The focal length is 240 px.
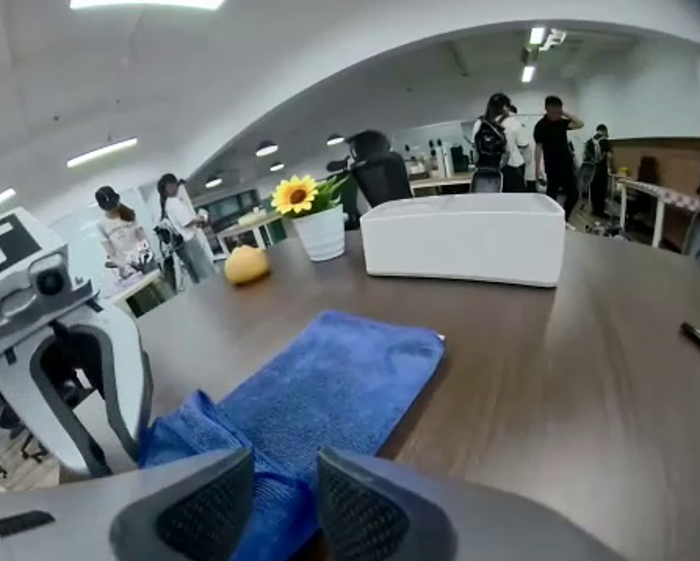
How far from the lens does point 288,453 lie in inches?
4.57

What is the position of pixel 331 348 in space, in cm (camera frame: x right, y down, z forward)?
(-1.6, 6.2, 21.0)

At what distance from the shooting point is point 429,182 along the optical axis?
263.6 cm

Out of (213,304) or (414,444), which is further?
(213,304)

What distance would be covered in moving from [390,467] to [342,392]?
3.72 inches

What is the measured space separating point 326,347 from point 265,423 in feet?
0.304

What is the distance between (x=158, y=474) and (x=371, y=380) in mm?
149

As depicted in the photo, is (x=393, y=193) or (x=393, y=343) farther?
(x=393, y=193)

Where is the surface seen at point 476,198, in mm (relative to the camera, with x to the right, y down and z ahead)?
(220, -145, 410)

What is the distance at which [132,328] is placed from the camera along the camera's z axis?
10.7 centimetres

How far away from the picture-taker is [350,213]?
2761 millimetres

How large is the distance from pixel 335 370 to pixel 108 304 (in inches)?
7.16

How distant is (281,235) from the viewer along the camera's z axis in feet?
12.042

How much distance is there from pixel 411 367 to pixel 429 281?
0.178m

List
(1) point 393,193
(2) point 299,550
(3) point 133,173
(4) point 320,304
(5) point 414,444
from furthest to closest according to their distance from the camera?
1. (3) point 133,173
2. (1) point 393,193
3. (4) point 320,304
4. (5) point 414,444
5. (2) point 299,550

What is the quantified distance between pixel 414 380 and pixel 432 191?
3.537 metres

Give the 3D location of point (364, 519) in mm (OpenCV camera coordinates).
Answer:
(10, 77, 55)

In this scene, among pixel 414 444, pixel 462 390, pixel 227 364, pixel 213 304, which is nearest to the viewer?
pixel 414 444

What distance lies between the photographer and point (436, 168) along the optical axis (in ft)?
9.608

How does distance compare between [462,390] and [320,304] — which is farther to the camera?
[320,304]

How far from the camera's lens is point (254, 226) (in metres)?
2.694

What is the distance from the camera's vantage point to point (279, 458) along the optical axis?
0.367 ft

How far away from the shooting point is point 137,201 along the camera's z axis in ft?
11.717
